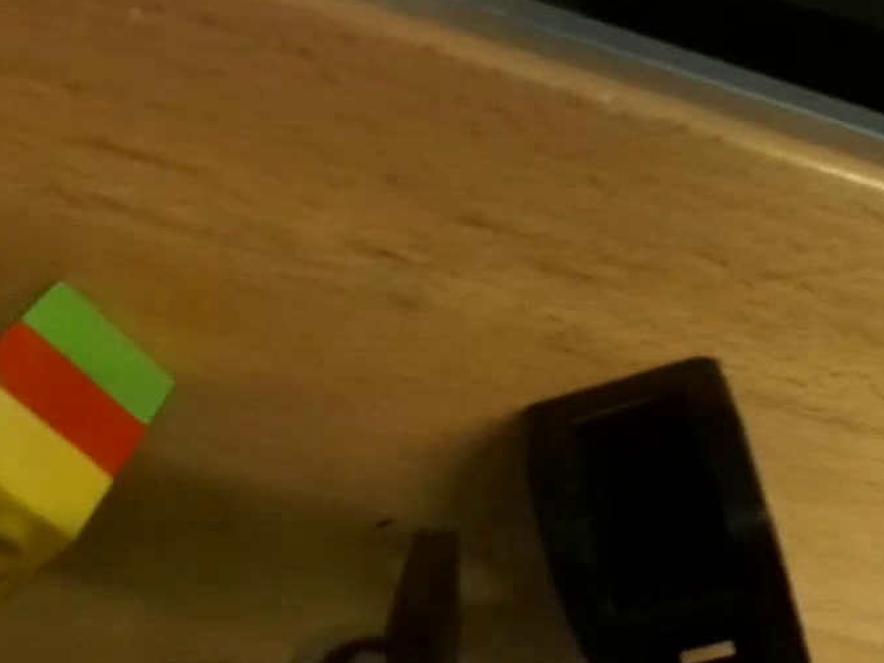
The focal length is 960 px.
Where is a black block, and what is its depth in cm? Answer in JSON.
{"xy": [678, 617], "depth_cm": 19.7}
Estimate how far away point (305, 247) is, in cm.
19.3
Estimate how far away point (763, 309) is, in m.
0.202
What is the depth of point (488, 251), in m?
0.194
